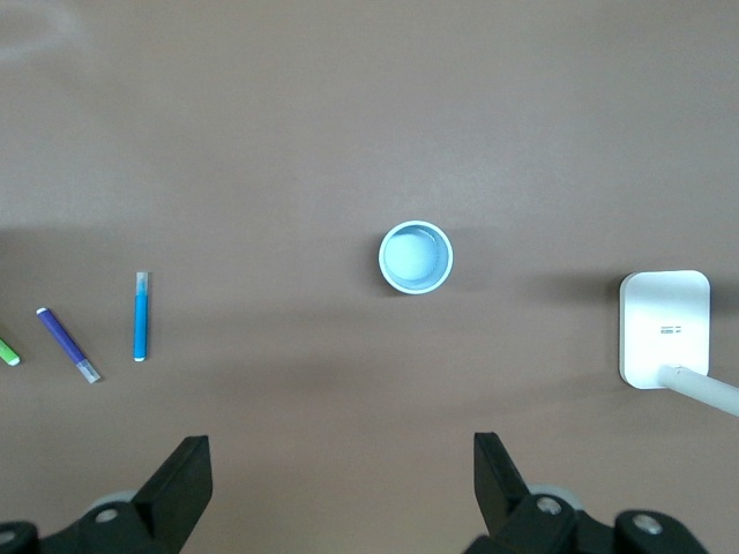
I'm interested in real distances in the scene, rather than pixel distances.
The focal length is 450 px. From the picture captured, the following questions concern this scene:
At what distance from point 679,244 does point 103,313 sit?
2.779 ft

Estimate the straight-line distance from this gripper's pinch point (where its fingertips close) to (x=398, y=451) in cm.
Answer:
54.8

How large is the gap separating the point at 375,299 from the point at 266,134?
0.283m

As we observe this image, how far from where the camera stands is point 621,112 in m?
0.622

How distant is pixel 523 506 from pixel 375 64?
62.7 cm

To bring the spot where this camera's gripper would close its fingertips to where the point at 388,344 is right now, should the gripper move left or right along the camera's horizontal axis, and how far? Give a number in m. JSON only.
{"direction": "right", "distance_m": 0.035}

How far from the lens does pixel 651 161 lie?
62.7 centimetres

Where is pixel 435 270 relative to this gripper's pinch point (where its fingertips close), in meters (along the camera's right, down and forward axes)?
(0.095, -0.071, 0.430)

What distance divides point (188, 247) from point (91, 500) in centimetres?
42.5

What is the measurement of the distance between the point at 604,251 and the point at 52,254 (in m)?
0.805

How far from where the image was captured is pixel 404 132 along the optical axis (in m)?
0.630

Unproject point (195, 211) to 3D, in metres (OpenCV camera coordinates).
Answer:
(-0.255, -0.097, 0.643)

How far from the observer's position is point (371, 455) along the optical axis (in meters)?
0.672

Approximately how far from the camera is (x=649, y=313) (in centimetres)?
63.5

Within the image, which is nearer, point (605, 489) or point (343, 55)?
point (343, 55)

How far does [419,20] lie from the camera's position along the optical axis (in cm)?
61.6

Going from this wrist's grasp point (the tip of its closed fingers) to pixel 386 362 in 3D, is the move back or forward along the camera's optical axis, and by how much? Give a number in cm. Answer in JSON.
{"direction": "forward", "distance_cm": 49.5}

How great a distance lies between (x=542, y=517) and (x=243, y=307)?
60.0cm

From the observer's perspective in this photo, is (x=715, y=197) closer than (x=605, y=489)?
Yes

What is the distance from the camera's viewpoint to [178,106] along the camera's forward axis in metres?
0.631

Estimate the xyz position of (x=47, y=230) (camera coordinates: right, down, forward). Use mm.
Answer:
(-476, -71, 649)

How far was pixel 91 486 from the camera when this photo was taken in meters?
0.683

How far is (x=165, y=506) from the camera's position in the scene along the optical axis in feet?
0.384

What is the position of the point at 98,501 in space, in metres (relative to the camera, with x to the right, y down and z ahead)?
(-0.423, 0.345, 0.685)

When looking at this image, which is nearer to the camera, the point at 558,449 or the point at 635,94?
the point at 635,94
